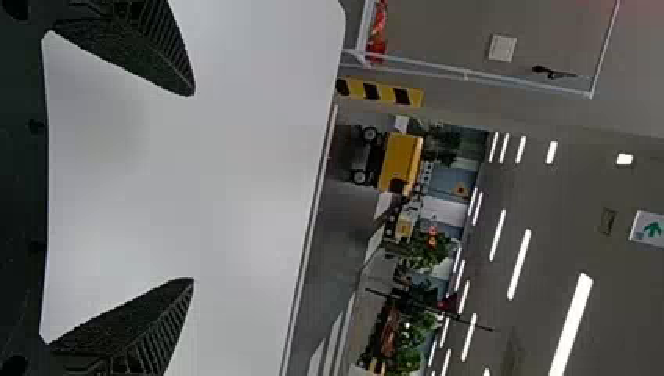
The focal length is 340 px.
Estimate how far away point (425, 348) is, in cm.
1041.0
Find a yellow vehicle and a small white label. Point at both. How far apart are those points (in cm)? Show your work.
Yellow vehicle: at (395, 152), depth ≈ 406.8 cm
Small white label: at (645, 232), depth ≈ 244.6 cm
Difference in the image plane ≈ 169.8 cm
Depth difference = 406.8 − 244.6 = 162.2 cm
Straight-line distance = √(difference in the image plane² + depth difference²) = √(169.8² + 162.2²) = 234.8 cm
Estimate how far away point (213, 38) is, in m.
0.275
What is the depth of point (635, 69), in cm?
166.0
